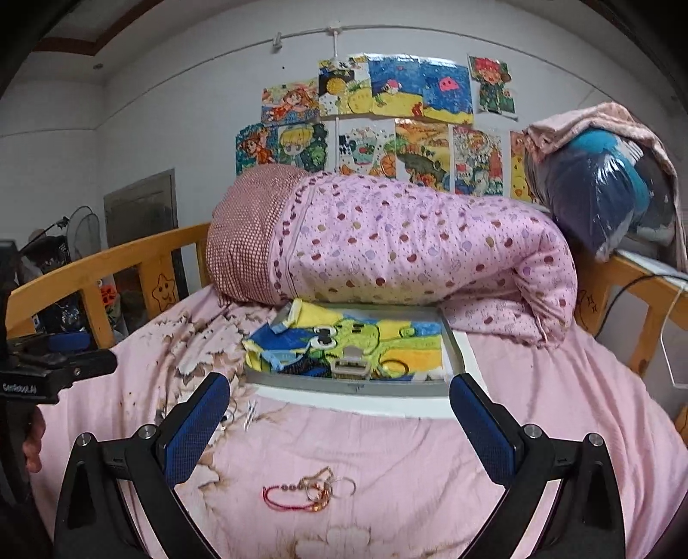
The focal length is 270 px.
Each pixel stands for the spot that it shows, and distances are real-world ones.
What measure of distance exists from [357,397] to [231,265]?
1.460ft

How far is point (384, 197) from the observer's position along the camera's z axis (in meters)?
0.587

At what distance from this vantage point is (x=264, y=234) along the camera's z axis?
59.4cm

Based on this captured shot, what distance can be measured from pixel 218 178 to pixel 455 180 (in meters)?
1.221

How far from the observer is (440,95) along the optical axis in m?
0.905

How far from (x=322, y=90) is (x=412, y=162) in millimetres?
566

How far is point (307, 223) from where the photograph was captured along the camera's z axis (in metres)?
0.587

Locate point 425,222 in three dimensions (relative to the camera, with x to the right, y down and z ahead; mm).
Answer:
(178, -160, 512)

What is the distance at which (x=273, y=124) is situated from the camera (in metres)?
1.082

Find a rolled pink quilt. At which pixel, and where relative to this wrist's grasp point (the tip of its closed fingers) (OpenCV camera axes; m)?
(408, 245), offset (0.131, -0.141, 0.361)

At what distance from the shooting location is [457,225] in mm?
467

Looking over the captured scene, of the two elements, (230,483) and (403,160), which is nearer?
(230,483)

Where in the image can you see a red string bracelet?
[285, 499]

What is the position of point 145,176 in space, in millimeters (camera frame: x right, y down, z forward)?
(-1290, -824, 1268)

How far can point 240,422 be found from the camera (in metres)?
0.321

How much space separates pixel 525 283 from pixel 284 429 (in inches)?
20.21

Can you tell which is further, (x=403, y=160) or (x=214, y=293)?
(x=403, y=160)

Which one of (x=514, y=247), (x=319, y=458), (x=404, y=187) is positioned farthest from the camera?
(x=404, y=187)

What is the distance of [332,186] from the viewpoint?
0.644 meters
